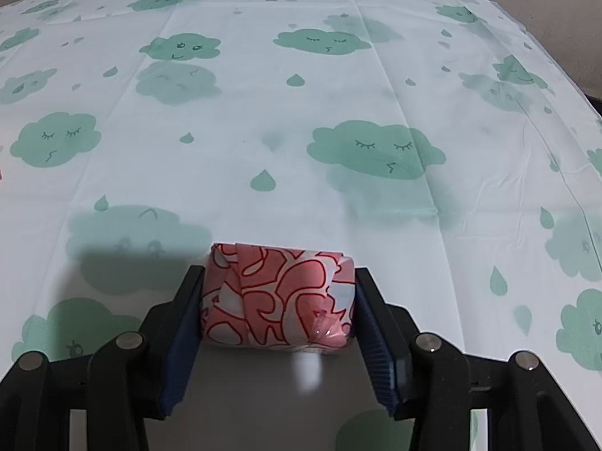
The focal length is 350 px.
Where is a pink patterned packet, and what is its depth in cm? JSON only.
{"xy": [277, 300], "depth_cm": 10.0}
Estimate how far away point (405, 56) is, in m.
0.242
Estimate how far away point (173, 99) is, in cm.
20.0
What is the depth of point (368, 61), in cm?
23.2
